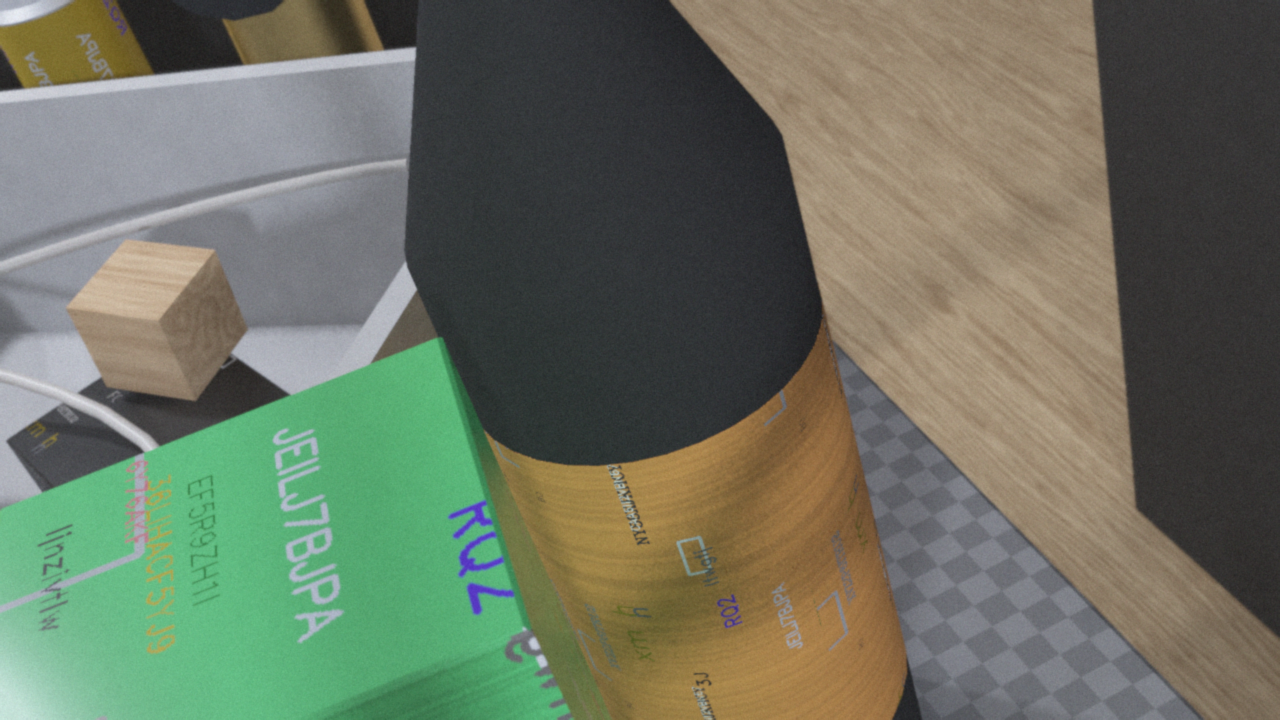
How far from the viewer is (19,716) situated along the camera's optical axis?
18.8 cm

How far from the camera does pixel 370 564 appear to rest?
0.193 m

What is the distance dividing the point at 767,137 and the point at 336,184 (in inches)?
12.82

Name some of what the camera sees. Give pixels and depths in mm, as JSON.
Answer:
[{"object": "block", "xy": [159, 319], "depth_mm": 445}]

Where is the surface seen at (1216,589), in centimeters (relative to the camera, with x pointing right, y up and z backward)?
(44.3, -17.6, -114.2)

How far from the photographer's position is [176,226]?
1.994 ft

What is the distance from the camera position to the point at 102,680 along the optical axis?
18.9 centimetres

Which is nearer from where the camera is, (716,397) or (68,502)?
(68,502)

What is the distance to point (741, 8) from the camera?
213.0 cm

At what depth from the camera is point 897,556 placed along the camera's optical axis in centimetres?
44.3

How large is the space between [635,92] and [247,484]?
0.301 feet

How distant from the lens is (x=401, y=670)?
6.96 inches

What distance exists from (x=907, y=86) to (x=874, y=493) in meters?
1.450

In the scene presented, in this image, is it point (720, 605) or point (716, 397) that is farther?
point (720, 605)

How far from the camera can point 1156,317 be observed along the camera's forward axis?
1051mm

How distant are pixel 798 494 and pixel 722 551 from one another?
1.9 centimetres

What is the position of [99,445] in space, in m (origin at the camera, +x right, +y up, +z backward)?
(-0.168, -0.027, -0.462)

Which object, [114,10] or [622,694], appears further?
[114,10]
